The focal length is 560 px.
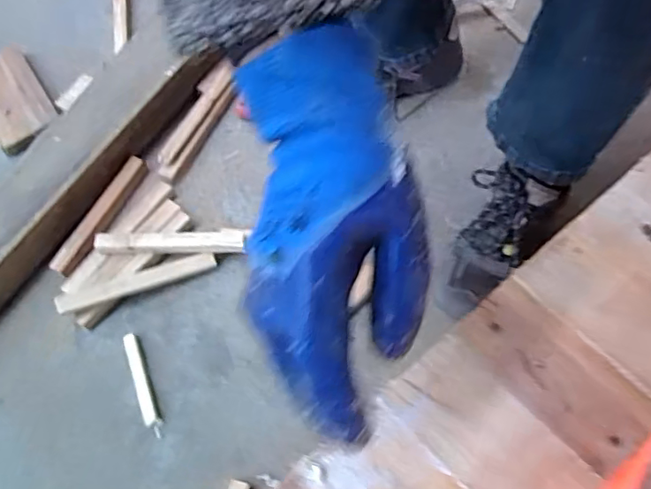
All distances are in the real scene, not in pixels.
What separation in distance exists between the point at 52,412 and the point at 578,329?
0.535 metres

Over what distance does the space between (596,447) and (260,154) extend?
1.711 feet

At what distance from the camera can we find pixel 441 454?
40.3cm

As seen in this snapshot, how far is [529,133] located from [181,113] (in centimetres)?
44.8

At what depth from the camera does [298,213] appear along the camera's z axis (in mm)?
245

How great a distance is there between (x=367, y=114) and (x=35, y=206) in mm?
534

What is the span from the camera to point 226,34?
0.242 meters

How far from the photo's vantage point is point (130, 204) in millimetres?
712

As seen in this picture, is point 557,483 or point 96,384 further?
point 96,384

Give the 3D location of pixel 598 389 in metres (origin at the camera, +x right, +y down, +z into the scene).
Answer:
(0.207, 0.112, 0.422)

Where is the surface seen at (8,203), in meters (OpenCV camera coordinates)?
(-0.386, -0.046, 0.669)

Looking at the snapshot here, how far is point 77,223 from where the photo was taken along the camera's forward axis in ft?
2.240

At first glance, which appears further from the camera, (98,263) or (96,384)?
(98,263)

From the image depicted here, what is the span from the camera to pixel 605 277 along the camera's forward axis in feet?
1.525

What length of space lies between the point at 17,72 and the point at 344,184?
2.536 feet

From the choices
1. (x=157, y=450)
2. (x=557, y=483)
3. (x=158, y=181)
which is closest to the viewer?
(x=557, y=483)

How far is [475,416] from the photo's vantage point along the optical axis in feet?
1.363

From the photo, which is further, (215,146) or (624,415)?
(215,146)

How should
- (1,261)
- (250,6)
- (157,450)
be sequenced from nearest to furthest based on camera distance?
(250,6) < (157,450) < (1,261)

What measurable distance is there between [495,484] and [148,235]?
1.541 ft

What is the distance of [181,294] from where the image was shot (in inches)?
25.80

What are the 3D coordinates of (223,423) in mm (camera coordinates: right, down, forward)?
(-111, 193, 574)

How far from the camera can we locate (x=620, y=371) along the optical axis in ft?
1.405
